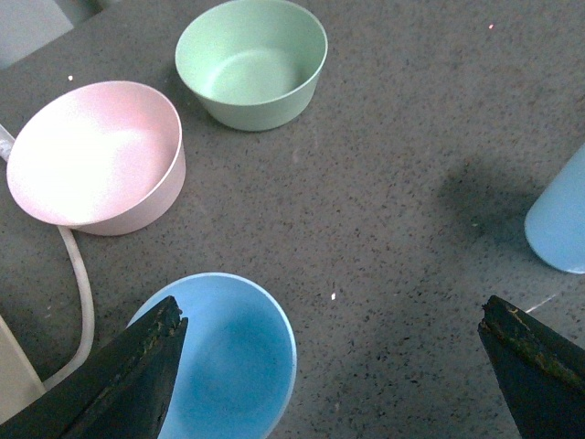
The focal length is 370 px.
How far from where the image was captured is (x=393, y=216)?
26.5 centimetres

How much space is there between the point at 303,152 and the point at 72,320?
20.4 cm

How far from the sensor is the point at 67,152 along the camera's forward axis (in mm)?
281

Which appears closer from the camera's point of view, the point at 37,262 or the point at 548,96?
the point at 37,262

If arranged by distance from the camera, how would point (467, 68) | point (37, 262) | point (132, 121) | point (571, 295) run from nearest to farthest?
1. point (571, 295)
2. point (37, 262)
3. point (132, 121)
4. point (467, 68)

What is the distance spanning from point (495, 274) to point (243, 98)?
23.9cm

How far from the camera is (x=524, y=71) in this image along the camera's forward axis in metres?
0.315

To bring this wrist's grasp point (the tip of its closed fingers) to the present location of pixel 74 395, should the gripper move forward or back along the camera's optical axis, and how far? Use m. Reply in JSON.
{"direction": "back", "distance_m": 0.038}

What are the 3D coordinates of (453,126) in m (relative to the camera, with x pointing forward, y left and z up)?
(0.295, -0.131, 0.080)

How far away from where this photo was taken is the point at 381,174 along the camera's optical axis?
0.279 meters

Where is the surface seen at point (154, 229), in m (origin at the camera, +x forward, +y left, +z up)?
(0.267, 0.101, -0.003)

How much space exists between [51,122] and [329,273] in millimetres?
231

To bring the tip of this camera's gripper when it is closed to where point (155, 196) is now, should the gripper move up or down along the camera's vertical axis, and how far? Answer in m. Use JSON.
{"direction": "up", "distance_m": 0.040}

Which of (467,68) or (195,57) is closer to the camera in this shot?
(195,57)

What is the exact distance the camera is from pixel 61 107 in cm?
26.7

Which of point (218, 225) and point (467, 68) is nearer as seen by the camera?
point (218, 225)

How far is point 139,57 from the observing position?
0.349m

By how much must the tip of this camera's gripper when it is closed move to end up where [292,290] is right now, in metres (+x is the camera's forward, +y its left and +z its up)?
(0.144, 0.008, -0.023)

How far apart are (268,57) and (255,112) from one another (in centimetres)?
9.9

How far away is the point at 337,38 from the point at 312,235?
203 mm

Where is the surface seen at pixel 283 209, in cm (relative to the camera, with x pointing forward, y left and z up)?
(27.1, 0.6, 1.1)

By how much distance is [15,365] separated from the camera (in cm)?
20.1

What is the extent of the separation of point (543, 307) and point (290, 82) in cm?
25.6

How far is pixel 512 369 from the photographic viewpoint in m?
0.086

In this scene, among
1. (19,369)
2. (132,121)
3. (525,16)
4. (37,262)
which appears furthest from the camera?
(525,16)

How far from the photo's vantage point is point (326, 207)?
0.271 metres

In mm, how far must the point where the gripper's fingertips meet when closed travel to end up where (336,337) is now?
141
